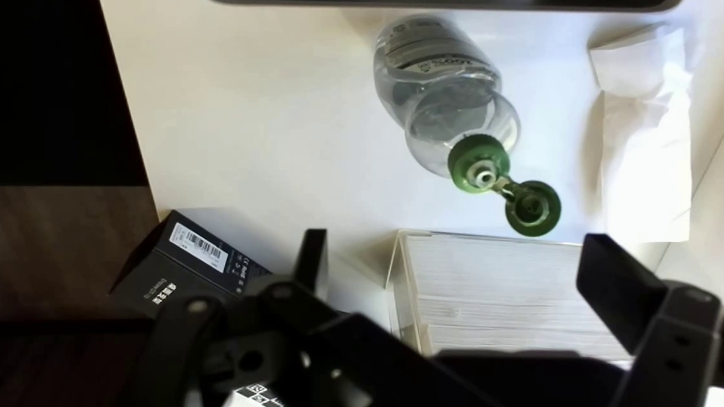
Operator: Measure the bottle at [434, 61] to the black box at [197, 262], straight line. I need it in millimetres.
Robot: 318 mm
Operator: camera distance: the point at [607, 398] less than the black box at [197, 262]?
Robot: Yes
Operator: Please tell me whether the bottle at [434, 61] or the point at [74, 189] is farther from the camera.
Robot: The point at [74, 189]
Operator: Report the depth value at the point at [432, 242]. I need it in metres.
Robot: 0.527 m
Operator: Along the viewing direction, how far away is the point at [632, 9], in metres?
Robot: 0.413 m
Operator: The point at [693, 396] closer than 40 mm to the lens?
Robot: No
